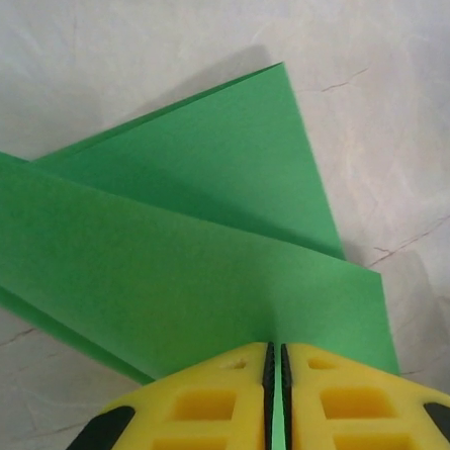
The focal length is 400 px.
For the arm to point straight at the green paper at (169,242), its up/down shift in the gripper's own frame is 3 cm up.
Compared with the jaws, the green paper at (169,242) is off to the left.
